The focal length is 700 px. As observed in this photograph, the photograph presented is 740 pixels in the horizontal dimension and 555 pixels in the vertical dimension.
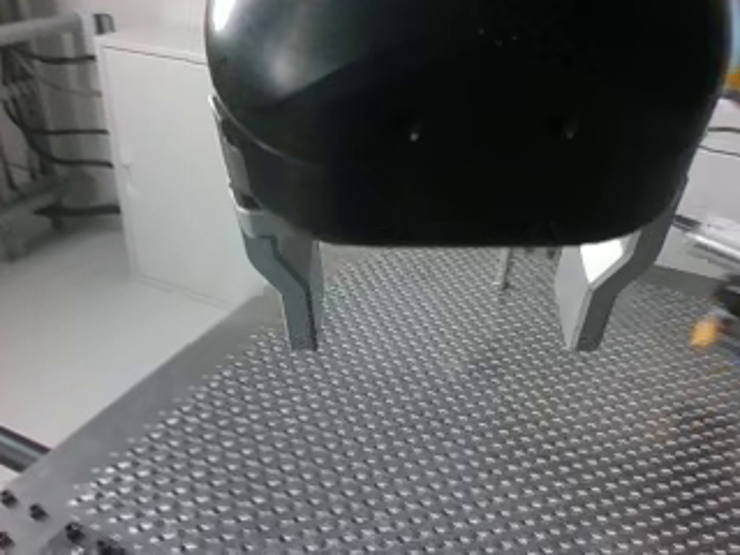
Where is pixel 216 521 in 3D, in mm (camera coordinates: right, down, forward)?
(-117, 187, 537)

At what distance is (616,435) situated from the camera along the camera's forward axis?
0.64 m

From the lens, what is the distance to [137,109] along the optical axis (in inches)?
70.98

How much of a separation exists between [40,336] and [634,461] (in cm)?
169.5

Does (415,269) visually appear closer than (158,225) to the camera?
Yes

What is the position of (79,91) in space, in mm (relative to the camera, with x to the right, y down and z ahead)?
(-859, -551, 2138)

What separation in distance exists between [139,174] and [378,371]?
1405mm

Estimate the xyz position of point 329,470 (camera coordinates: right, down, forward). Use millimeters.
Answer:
(-34, 162, 586)

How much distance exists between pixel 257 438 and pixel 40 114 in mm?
1906

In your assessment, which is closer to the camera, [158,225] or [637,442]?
[637,442]

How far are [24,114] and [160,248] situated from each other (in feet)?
1.97

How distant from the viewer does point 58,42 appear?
199.7cm

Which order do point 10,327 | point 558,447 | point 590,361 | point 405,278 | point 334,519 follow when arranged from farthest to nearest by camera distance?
point 10,327, point 405,278, point 590,361, point 558,447, point 334,519

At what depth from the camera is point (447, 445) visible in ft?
2.02

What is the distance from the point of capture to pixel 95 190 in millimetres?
2329

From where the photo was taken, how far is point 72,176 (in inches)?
91.63

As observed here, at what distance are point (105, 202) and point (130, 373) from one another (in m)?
0.80

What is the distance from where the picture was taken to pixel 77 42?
6.528ft

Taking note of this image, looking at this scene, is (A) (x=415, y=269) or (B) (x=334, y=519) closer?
(B) (x=334, y=519)

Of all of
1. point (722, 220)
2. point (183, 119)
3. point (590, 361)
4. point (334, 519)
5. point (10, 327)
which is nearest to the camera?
point (334, 519)

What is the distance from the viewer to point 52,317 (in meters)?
1.97

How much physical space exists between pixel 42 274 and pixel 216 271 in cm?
60.9

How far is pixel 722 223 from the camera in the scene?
0.58 metres
